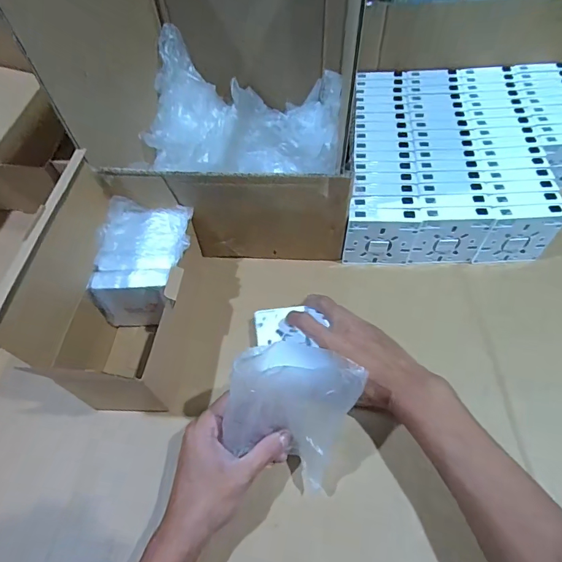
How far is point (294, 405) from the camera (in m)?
0.329
